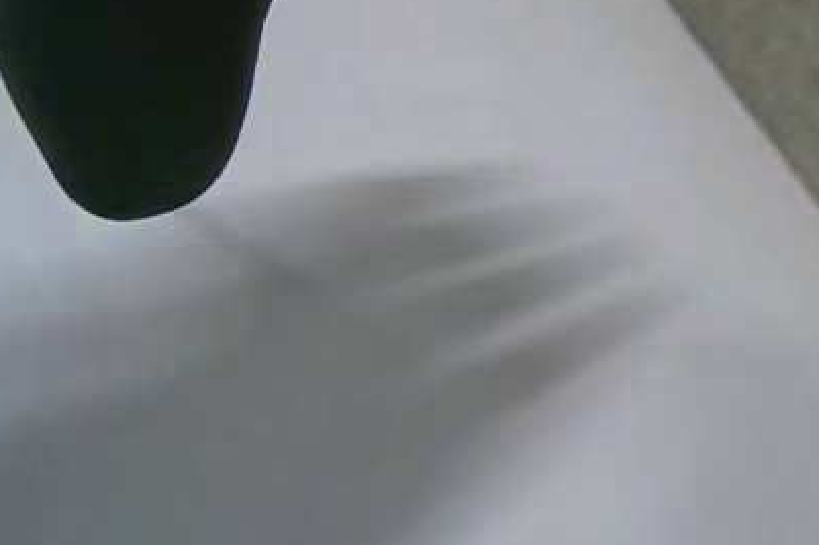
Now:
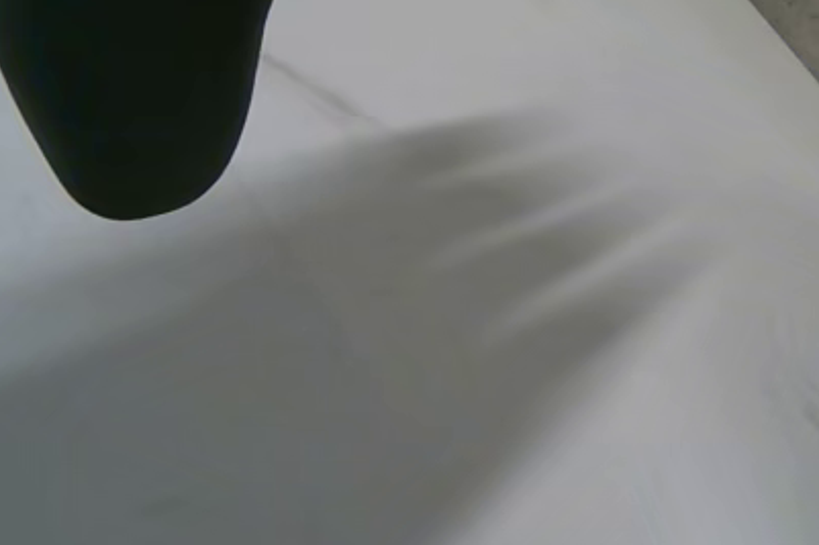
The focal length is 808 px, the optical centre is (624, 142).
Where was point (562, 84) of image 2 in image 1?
[535, 223]
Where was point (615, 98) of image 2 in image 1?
[592, 236]
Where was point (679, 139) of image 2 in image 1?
[658, 280]
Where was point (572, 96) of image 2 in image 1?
[545, 238]
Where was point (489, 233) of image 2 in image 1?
[430, 418]
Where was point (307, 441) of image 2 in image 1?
out of view
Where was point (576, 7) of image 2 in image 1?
[560, 130]
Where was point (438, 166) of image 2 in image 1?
[381, 337]
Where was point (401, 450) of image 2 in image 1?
out of view
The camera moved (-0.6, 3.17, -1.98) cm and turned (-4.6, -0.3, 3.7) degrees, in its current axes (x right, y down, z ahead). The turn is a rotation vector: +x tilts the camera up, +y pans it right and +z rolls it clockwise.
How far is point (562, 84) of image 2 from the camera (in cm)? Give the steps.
Match in image 1: (535, 223)
Lens distortion: small
Corrected for the turn = (535, 223) rotated by (4.6, 0.3, -3.7) degrees = (543, 163)
Shift in y = 163 - 84 = 79 px
Pixels from centre = 163 - 142 = 21 px
Depth = (focal length × move down - pixels from centre × move ahead) / shift = (808 × 3.17 - 21 × (-1.98)) / 79 = (2561.36 - (-41.58)) / 79 = 2602.94 / 79 = 32.9 cm
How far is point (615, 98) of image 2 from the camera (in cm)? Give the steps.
Match in image 1: (592, 236)
Lens distortion: small
Corrected for the turn = (592, 236) rotated by (4.6, 0.3, -3.7) degrees = (600, 172)
Shift in y = 172 - 98 = 74 px
Pixels from centre = 172 - 142 = 30 px
Depth = (focal length × move down - pixels from centre × move ahead) / shift = (808 × 3.17 - 30 × (-1.98)) / 74 = (2561.36 - (-59.4)) / 74 = 2620.76 / 74 = 35.4 cm
